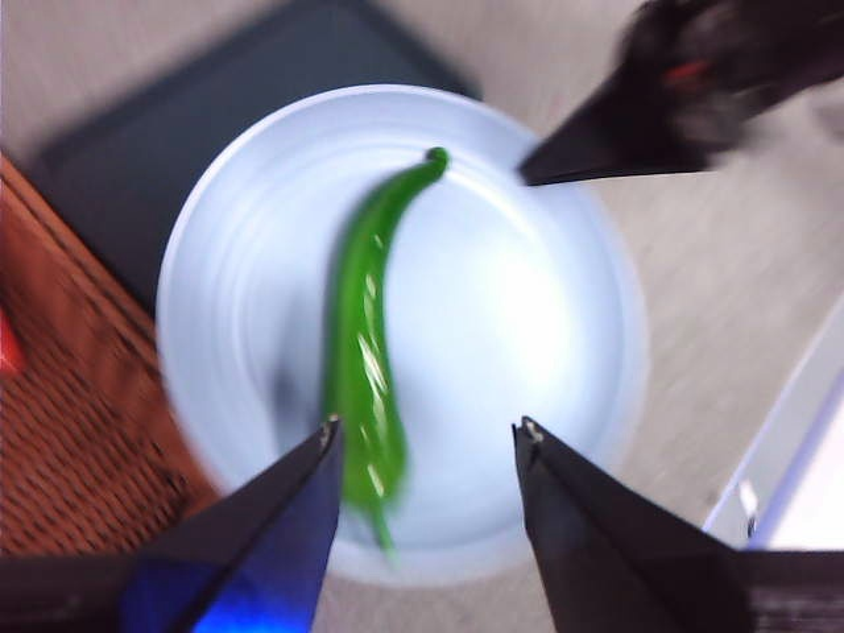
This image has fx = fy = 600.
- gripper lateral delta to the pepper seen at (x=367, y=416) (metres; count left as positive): 0.027
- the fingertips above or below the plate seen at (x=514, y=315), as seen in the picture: below
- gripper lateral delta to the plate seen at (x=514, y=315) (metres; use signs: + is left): -0.045
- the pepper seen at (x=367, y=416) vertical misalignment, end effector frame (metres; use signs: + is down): 0.053
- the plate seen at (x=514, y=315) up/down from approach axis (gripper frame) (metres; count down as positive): 0.041
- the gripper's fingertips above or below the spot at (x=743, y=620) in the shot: above
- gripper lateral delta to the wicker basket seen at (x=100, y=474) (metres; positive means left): 0.161
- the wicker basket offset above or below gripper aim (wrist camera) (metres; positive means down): 0.103
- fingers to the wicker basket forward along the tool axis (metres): 0.133
